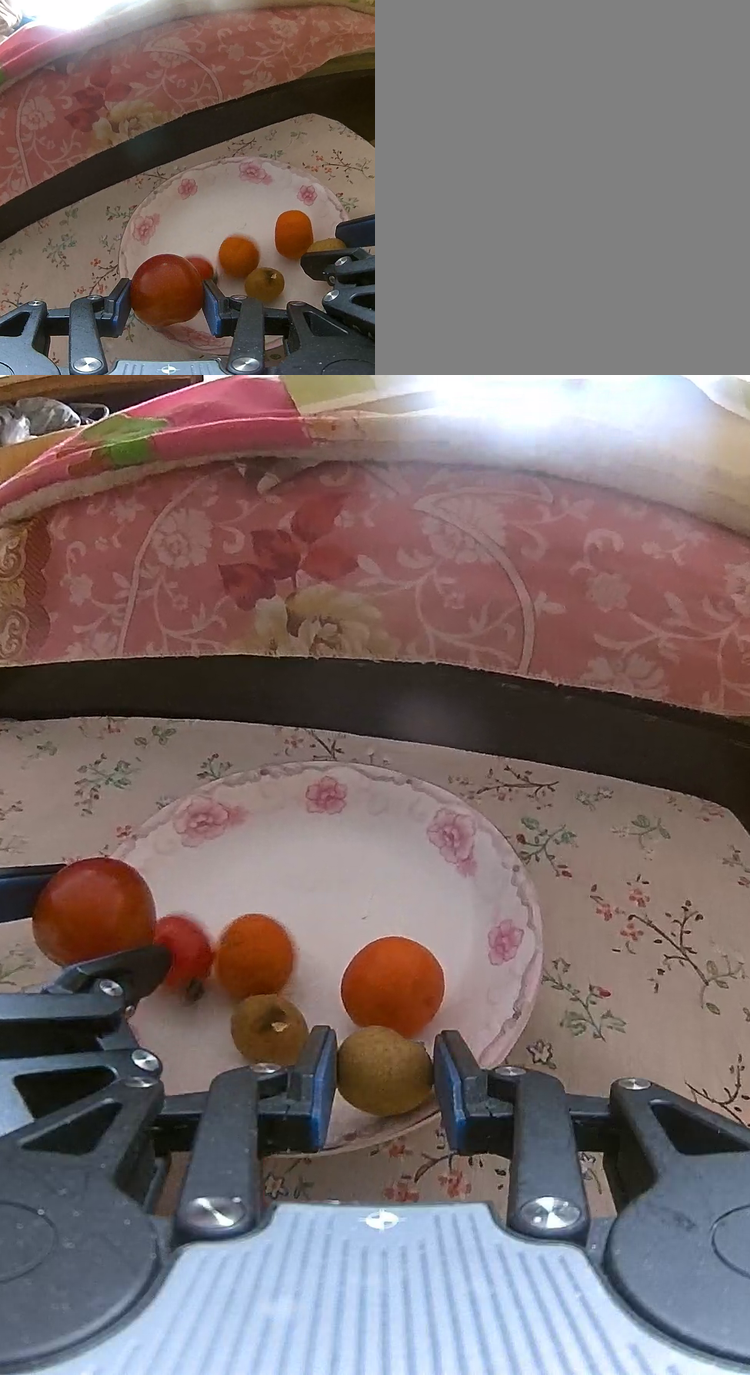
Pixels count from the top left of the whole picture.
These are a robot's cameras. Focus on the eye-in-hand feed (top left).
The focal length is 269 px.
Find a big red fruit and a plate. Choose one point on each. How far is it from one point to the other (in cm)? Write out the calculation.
Big red fruit: pixel (167, 290), depth ≈ 13.0 cm
Plate: pixel (226, 196), depth ≈ 25.1 cm
Offset in the image plane ≈ 8.0 cm
Depth offset = 25.1 - 13.0 = 12.1 cm
Straight-line distance = √(offset in the image plane² + depth offset²) = √(8.0² + 12.1²) = 14.5 cm
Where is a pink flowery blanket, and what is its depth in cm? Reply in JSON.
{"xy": [133, 78], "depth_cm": 26.4}
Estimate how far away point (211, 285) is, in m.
0.136
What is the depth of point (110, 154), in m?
0.301
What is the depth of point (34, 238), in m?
0.304
